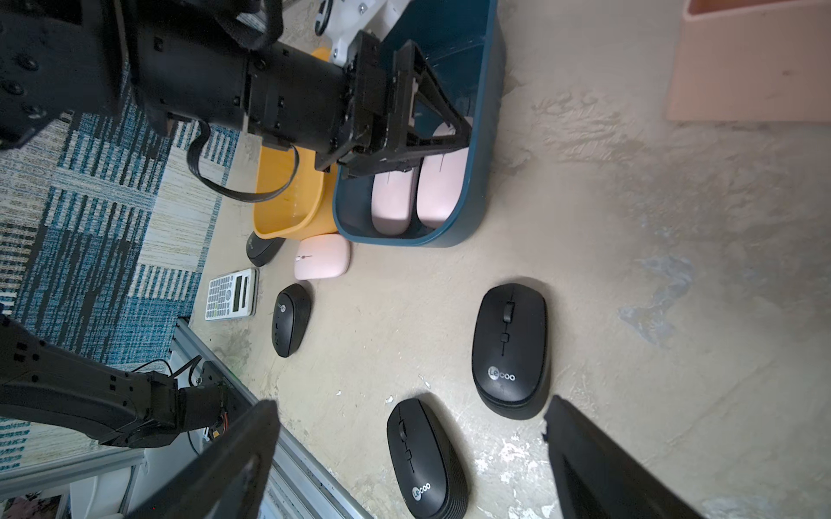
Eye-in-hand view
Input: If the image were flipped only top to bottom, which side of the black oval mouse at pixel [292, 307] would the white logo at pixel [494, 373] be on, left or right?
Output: Right
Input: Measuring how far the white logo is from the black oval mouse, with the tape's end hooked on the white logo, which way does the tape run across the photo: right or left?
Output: Left
